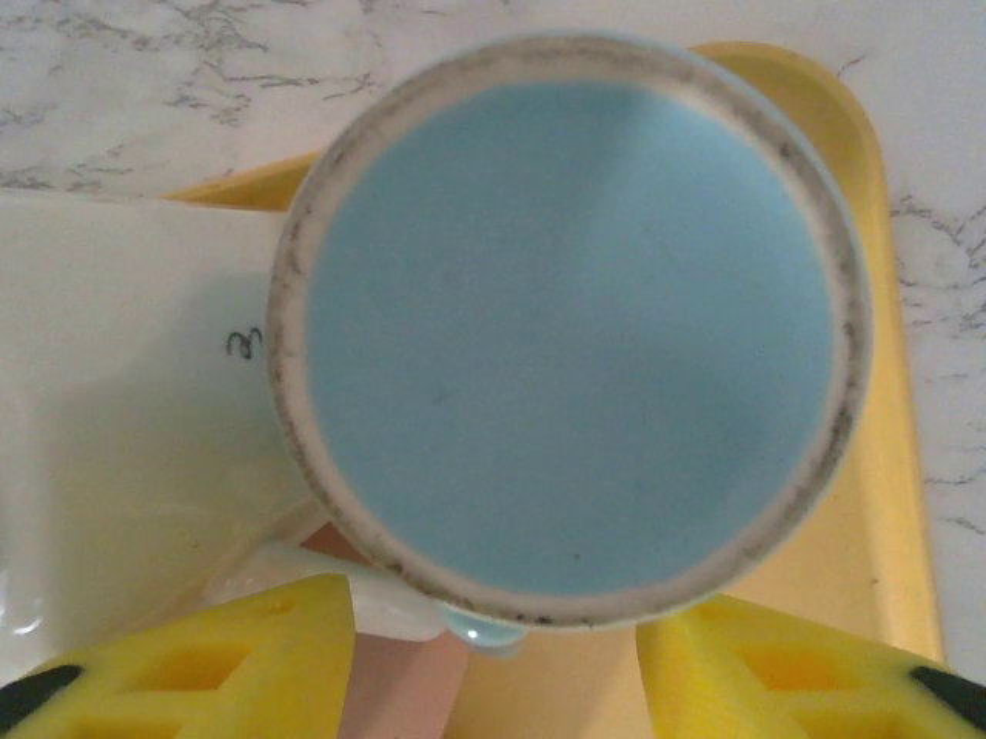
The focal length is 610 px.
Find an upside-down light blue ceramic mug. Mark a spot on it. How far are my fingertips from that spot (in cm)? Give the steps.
Where the fingertips would meet: at (496, 608), depth ≈ 9.3 cm
Upside-down light blue ceramic mug: at (570, 330), depth ≈ 5.8 cm
Forward = object depth - fingertip depth = 5.8 - 9.3 = -3.5 cm
Right of the fingertips ≈ 0.7 cm
Down from the fingertips ≈ -4.0 cm
Total distance = √(forward² + right² + down²) = √((-3.5)² + 0.7² + (-4.0)²) = 5.4 cm
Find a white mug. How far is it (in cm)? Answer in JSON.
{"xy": [124, 385], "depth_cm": 7.2}
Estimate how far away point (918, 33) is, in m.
0.14
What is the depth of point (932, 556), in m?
0.15
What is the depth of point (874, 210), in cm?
13.3
